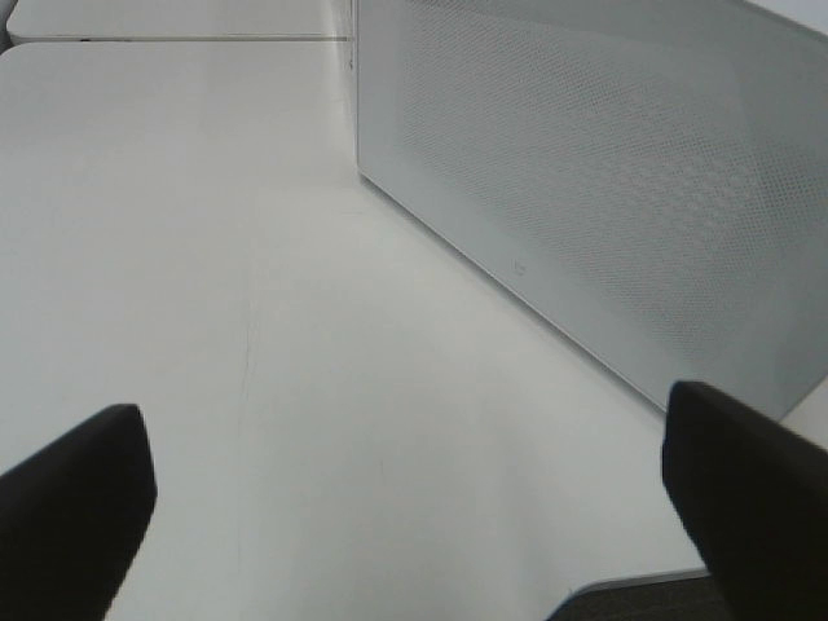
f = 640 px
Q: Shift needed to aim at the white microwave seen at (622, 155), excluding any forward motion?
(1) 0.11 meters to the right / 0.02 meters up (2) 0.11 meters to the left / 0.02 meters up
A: 1
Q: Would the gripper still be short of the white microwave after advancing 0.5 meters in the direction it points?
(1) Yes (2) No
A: 2
